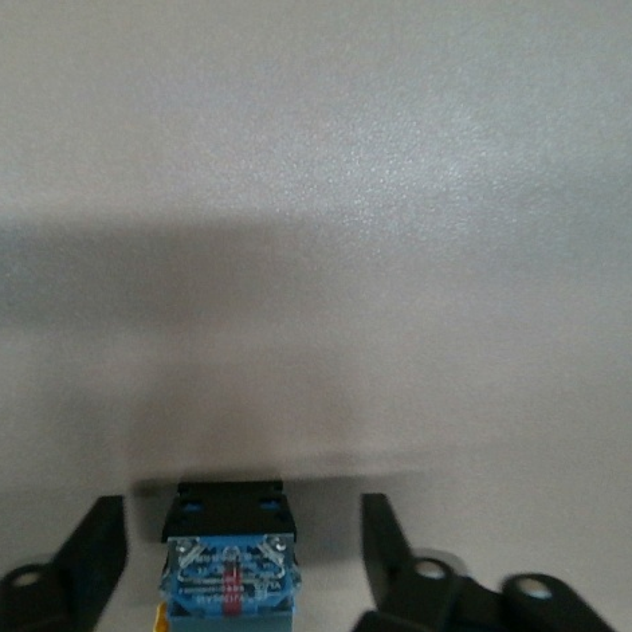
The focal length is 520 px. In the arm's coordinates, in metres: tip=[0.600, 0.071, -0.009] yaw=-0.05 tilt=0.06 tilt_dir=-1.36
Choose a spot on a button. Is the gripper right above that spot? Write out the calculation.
Button: at (230, 564)
Spot straight below the gripper: (242, 513)
Offset right in the picture: about -0.002 m
Offset up in the picture: about 0.004 m
Picture right, in the arm's axes = (cos(yaw), sin(yaw)) = (cos(-0.05), sin(-0.05)) = (0.999, -0.050)
Picture up, in the arm's axes = (-sin(yaw), cos(yaw)) = (0.050, 0.999)
Move = offset right * picture right + offset up * picture up = -0.002 * (0.999, -0.050) + 0.004 * (0.050, 0.999) = (-0.002, 0.004) m
Target = tip + move = (0.600, 0.071) + (-0.002, 0.004) = (0.598, 0.075) m
Length of the move = sqrt((-0.002)^2 + 0.004^2) = 0.004 m
Lined up (within 0.02 m)? 0.004 < 0.02, so yes
